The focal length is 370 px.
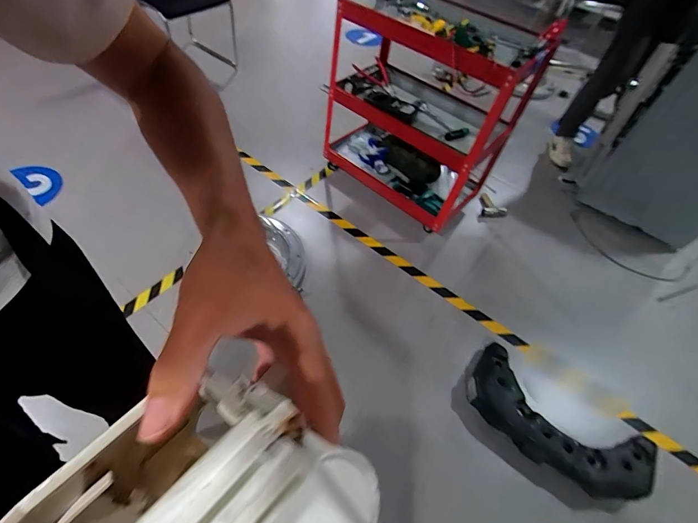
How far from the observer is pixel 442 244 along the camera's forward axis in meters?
1.617

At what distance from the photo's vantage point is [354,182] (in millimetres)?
1673

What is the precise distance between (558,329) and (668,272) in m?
0.497

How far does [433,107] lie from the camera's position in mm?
1456

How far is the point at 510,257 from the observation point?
5.371ft

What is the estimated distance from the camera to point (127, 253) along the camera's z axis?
1413 millimetres

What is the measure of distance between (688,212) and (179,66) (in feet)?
6.338

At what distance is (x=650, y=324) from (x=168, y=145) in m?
1.743

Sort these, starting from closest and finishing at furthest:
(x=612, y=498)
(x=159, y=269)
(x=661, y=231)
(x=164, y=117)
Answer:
(x=164, y=117) → (x=612, y=498) → (x=159, y=269) → (x=661, y=231)

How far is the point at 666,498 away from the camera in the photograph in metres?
1.113

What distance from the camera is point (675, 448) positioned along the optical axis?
1.136m

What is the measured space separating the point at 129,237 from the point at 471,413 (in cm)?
137.6

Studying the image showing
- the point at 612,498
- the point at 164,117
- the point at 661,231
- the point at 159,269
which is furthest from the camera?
the point at 661,231

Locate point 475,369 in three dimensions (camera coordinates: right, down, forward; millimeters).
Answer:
(395, 337, 1194)

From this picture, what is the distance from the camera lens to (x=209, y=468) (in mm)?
105

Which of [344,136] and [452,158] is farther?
[344,136]

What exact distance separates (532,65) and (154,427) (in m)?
1.209

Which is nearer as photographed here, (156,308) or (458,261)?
(156,308)

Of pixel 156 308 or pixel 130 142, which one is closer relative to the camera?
pixel 156 308

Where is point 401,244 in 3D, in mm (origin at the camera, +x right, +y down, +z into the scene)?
(215, -73, 1553)

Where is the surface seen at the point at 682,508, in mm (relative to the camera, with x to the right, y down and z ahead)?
(925, 686, 1096)

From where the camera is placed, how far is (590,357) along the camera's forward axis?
156.1 cm

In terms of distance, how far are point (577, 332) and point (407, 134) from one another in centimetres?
107.2
